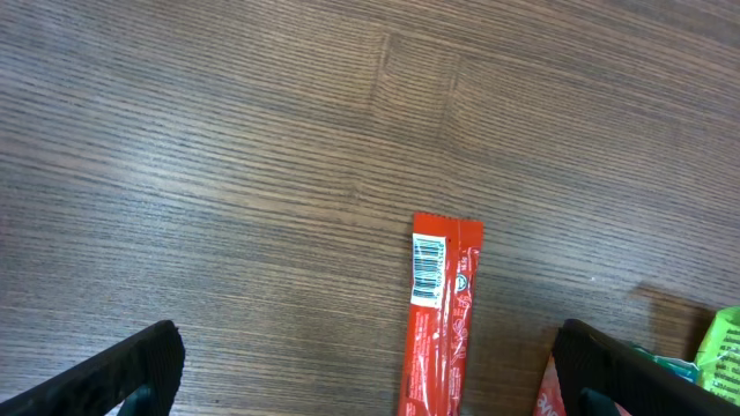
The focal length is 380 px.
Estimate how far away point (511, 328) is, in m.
0.19
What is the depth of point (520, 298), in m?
0.19
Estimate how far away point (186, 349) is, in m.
0.16
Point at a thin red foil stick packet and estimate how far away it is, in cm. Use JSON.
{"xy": [448, 237], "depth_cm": 17.7}
